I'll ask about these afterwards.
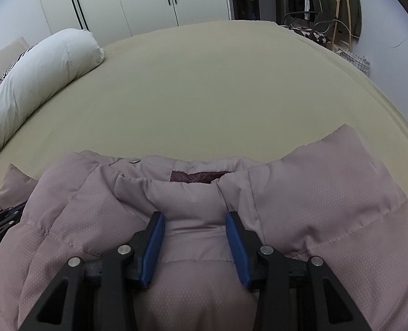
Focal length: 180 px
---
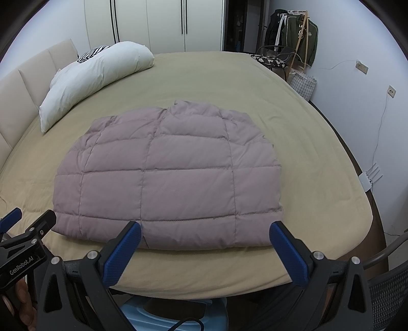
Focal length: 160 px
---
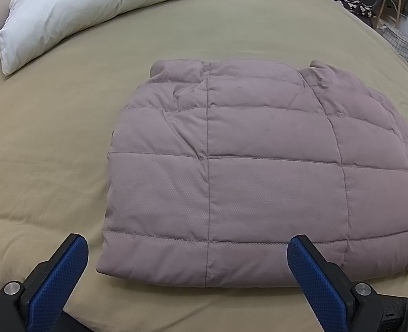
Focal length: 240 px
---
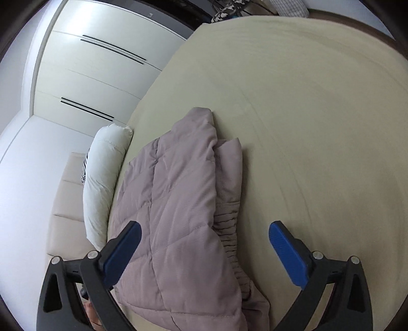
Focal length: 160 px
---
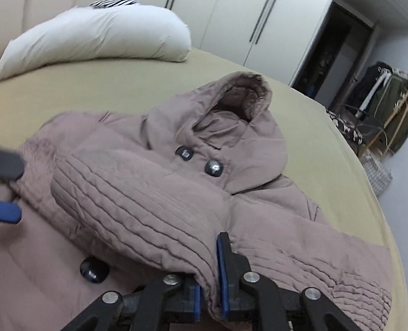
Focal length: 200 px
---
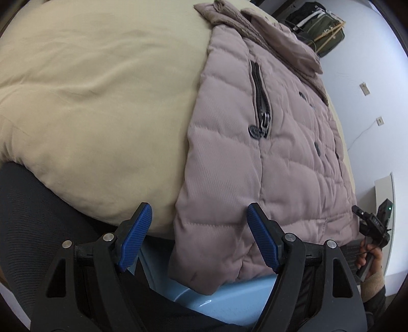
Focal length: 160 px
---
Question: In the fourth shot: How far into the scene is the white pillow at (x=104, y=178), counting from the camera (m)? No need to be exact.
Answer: The picture puts the white pillow at (x=104, y=178) at a depth of 0.78 m.

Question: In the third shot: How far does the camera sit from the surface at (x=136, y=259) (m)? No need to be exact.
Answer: Looking through the camera, the surface at (x=136, y=259) is about 0.18 m away.

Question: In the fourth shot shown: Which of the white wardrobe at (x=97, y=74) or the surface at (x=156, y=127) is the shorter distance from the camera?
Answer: Of the white wardrobe at (x=97, y=74) and the surface at (x=156, y=127), the lower depth value goes to the surface at (x=156, y=127).

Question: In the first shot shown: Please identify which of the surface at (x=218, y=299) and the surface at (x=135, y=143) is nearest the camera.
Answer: Of the two, the surface at (x=218, y=299) and the surface at (x=135, y=143), the one nearest the camera is the surface at (x=218, y=299).

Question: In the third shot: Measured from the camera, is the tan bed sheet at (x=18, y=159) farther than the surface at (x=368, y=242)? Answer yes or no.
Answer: yes

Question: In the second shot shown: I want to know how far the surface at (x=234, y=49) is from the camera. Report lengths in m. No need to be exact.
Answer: Seen from the camera, the surface at (x=234, y=49) lies at a depth of 3.14 m.

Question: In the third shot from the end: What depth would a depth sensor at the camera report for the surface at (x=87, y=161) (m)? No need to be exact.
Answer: As far as I can tell, the surface at (x=87, y=161) is 0.80 m from the camera.

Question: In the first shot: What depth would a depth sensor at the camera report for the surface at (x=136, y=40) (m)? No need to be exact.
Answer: The depth of the surface at (x=136, y=40) is 0.70 m.

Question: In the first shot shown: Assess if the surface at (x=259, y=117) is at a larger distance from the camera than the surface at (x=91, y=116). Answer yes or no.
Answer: no

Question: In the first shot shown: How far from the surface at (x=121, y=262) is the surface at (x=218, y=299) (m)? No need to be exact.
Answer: Measured point to point, the surface at (x=218, y=299) and the surface at (x=121, y=262) are 0.05 m apart.

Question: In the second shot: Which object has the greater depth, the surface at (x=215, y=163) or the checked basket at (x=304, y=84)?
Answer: Seen from the camera, of the surface at (x=215, y=163) and the checked basket at (x=304, y=84) the further one is the checked basket at (x=304, y=84).

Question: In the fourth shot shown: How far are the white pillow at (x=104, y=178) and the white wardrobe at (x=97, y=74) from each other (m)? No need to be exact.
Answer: Straight-line distance, the white pillow at (x=104, y=178) to the white wardrobe at (x=97, y=74): 1.56 m.

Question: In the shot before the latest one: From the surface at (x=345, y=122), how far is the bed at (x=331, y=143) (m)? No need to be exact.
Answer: The segment joining the surface at (x=345, y=122) and the bed at (x=331, y=143) has a length of 1.33 m.

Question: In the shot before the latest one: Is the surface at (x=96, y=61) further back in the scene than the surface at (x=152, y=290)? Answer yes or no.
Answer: yes

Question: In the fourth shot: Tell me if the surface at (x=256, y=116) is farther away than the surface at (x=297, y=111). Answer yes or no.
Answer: yes

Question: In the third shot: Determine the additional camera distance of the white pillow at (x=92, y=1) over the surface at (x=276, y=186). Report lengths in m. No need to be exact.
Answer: Taking the surface at (x=276, y=186) as the reference, the white pillow at (x=92, y=1) is farther away by 0.37 m.

